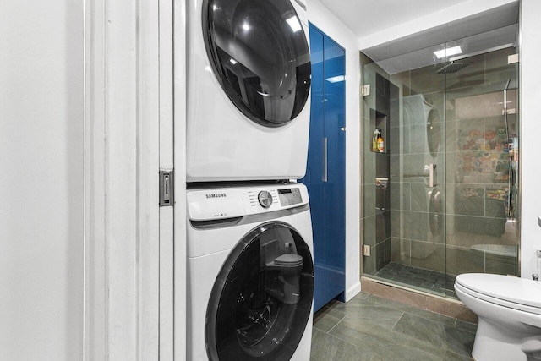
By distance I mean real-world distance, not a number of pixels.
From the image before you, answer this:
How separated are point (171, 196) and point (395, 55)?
2.72 metres

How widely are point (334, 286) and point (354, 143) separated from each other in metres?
1.21

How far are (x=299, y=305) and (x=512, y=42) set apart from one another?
8.24ft

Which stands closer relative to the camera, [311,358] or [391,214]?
[311,358]

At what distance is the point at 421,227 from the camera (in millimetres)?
2719

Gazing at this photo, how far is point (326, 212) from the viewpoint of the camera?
6.64 feet

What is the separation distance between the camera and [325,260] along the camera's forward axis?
6.64ft

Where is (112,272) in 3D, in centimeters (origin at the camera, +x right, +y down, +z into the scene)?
(-34, 20, 58)

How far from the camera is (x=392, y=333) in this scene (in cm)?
181

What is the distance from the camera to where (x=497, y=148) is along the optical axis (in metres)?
2.25

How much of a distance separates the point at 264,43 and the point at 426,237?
8.46 feet

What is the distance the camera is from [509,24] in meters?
2.08

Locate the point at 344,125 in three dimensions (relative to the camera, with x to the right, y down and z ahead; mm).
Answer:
(607, -451, 2223)

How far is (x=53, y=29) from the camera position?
2.00 ft

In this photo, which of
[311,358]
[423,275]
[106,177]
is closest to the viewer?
[106,177]

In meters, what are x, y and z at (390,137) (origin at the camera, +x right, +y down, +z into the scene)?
(1.21, -0.44, 2.74)

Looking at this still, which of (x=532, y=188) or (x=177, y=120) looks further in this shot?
(x=532, y=188)

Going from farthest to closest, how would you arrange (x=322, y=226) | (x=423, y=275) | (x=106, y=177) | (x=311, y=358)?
(x=423, y=275) > (x=322, y=226) > (x=311, y=358) > (x=106, y=177)

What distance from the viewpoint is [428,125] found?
2.64 m

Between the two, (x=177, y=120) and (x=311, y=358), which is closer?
(x=177, y=120)

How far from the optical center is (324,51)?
1983 millimetres

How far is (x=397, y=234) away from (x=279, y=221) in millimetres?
2312

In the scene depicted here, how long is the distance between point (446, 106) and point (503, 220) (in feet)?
3.63
